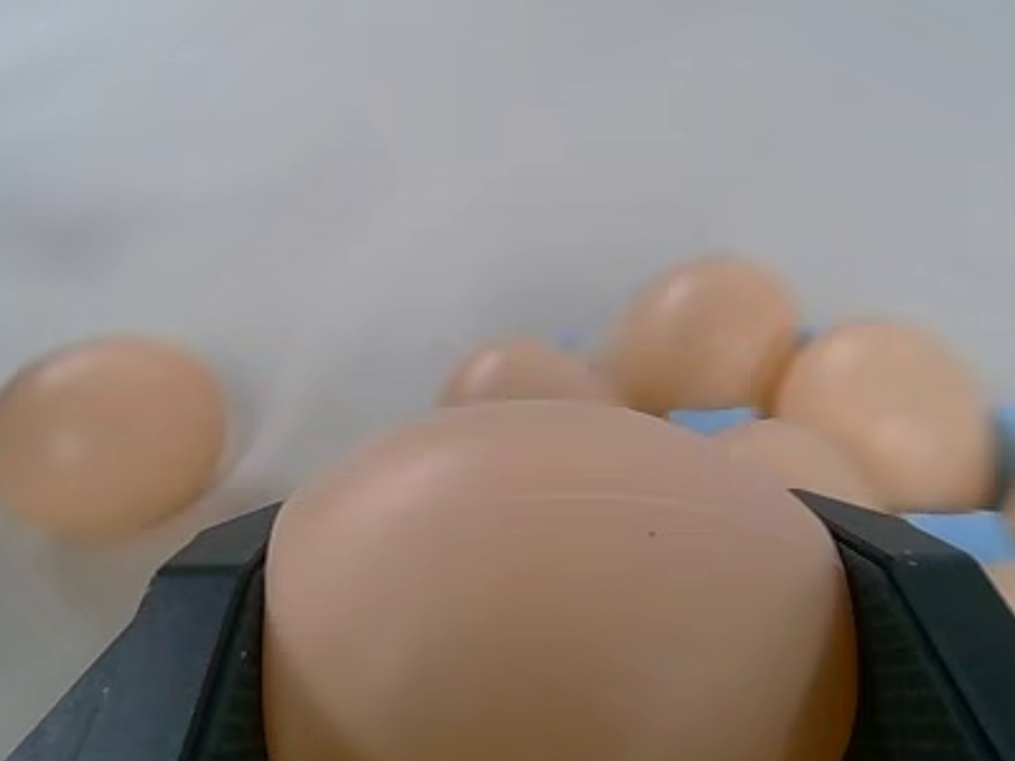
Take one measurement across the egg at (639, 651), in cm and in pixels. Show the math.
Physical size ≈ 4.5 cm
Edge pixels: (265, 651), (853, 651)
Apparent size = 853 - 265 = 588 px
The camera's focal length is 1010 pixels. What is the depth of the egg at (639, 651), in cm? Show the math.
Distance = focal length × physical size / apparent size = 1010 × 4.5 / 588 = 7.7 cm
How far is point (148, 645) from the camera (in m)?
0.070
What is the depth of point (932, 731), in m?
0.066
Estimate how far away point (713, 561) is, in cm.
7.4
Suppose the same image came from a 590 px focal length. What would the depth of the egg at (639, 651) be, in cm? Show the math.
Distance = focal length × physical size / apparent size = 590 × 4.5 / 588 = 4.5 cm
